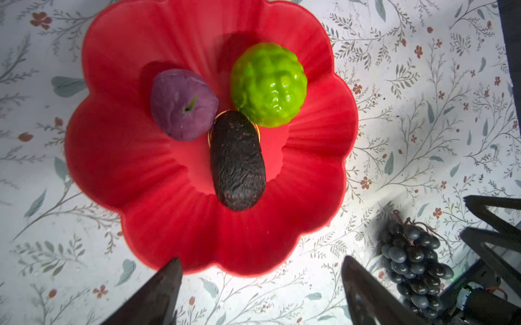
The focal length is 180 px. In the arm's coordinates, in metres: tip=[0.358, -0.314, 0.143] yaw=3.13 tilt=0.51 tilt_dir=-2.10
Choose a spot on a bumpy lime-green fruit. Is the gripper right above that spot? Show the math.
Bumpy lime-green fruit: pixel (268, 77)
Going straight down, the gripper lands at: (230, 207)
Gap right in the image ≈ 0.024 m
Gap up in the image ≈ 0.113 m
Image right, in the arm's axes = (cos(yaw), sin(yaw)) = (cos(3.13), sin(3.13)) = (-1.000, 0.012)
Image up, in the arm's axes = (-sin(yaw), cos(yaw)) = (-0.012, -1.000)
Move = gap right × image right + gap up × image up = 0.024 × (-1.000, 0.012) + 0.113 × (-0.012, -1.000) = (-0.025, -0.113) m
New position = tip + move = (0.358, -0.314) + (-0.025, -0.113) = (0.333, -0.427) m
Length of the move = √((-0.025)² + (-0.113)²) = 0.116 m
Lined up (within 0.02 m)? 0.116 ≥ 0.02, so no
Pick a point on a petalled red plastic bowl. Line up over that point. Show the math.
Petalled red plastic bowl: pixel (143, 174)
Going straight down, the gripper lands at: (230, 207)
Gap right in the image ≈ -0.081 m
Gap up in the image ≈ 0.039 m
Image right, in the arm's axes = (cos(yaw), sin(yaw)) = (cos(3.13), sin(3.13)) = (-1.000, 0.012)
Image up, in the arm's axes = (-sin(yaw), cos(yaw)) = (-0.012, -1.000)
Move = gap right × image right + gap up × image up = -0.081 × (-1.000, 0.012) + 0.039 × (-0.012, -1.000) = (0.081, -0.040) m
New position = tip + move = (0.358, -0.314) + (0.081, -0.040) = (0.439, -0.354) m
Length of the move = √(0.081² + (-0.040)²) = 0.090 m
Already lined up (within 0.02 m)? 0.090 ≥ 0.02, so no
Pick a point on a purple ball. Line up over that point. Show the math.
Purple ball: pixel (183, 99)
Going straight down, the gripper lands at: (230, 207)
Gap right in the image ≈ -0.042 m
Gap up in the image ≈ 0.096 m
Image right, in the arm's axes = (cos(yaw), sin(yaw)) = (cos(3.13), sin(3.13)) = (-1.000, 0.012)
Image up, in the arm's axes = (-sin(yaw), cos(yaw)) = (-0.012, -1.000)
Move = gap right × image right + gap up × image up = -0.042 × (-1.000, 0.012) + 0.096 × (-0.012, -1.000) = (0.041, -0.097) m
New position = tip + move = (0.358, -0.314) + (0.041, -0.097) = (0.399, -0.411) m
Length of the move = √(0.041² + (-0.097)²) = 0.105 m
Already lined up (within 0.02 m)? 0.105 ≥ 0.02, so no
